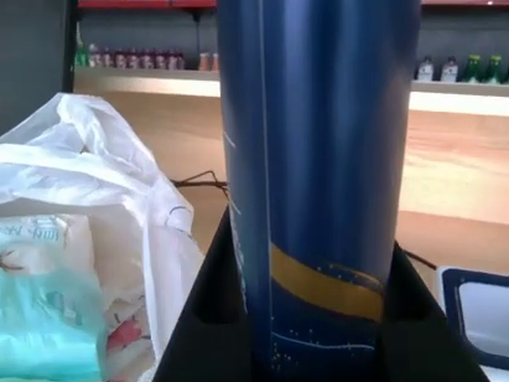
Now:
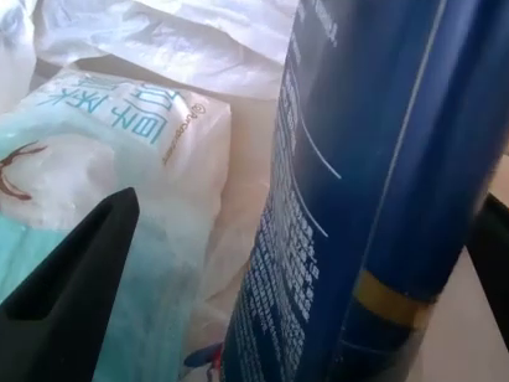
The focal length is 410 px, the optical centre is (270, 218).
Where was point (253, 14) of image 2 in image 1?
[96, 163]
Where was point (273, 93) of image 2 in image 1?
[116, 200]
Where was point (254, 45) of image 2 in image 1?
[104, 177]
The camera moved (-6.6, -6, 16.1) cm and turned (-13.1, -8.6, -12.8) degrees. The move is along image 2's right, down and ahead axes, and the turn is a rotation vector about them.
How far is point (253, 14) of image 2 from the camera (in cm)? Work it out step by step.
In image 1: (96, 163)
Lens distortion: small
With the camera's turn undone = (96, 163) rotated by (13.1, 8.6, 12.8) degrees = (182, 37)
Shift in x = 182 − 253 = -71 px
Pixels from centre = 182 − 270 = -88 px
Depth = (focal length × move right − pixels from centre × move ahead) ÷ shift = (410 × (-6.6) − (-88) × 16.1) ÷ (-71) = (-2706 − (-1416.8)) ÷ (-71) = -1289.2 ÷ (-71) = 18.2 cm
